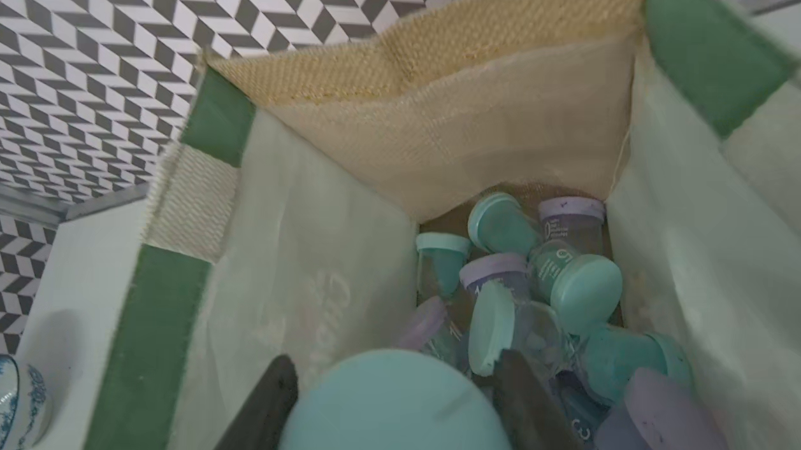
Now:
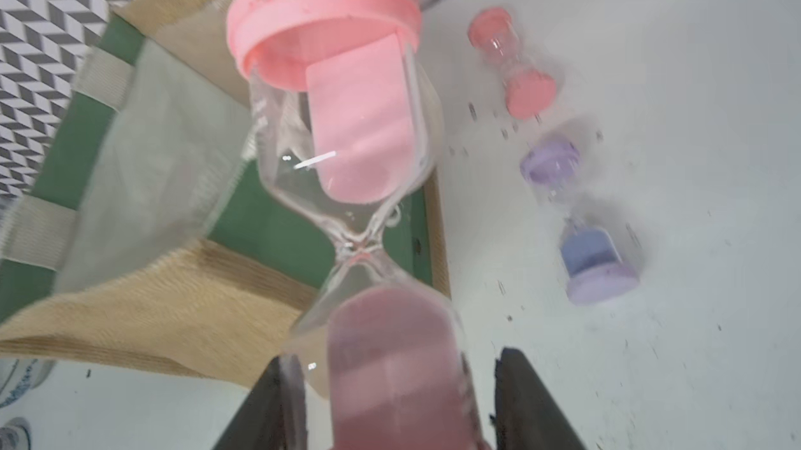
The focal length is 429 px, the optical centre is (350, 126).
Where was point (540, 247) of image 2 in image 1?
out of view
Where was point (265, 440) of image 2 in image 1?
on the gripper
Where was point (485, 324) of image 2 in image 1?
out of view
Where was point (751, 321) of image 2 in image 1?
out of view
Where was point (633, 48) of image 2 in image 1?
out of view
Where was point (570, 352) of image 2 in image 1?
out of view
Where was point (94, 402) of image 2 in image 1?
out of view
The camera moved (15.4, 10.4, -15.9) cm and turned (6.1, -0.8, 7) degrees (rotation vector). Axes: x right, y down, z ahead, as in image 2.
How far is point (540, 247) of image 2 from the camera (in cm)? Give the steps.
Match in image 1: out of view, so can't triangulate
Depth: about 31.3 cm
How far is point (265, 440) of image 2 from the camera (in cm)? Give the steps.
Match in image 1: it moves with the camera, so can't triangulate
Depth: about 7.0 cm
